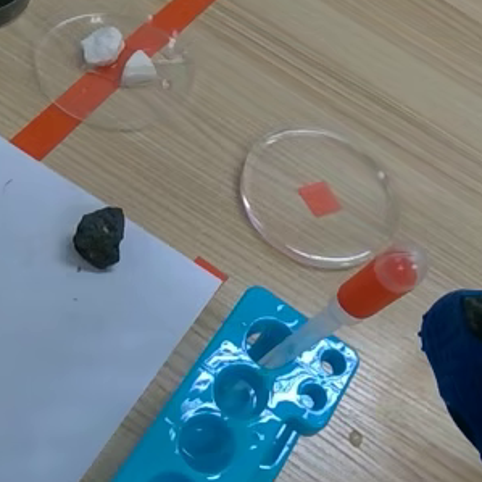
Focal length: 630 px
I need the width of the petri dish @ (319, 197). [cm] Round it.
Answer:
The petri dish @ (319, 197): about 9 cm.
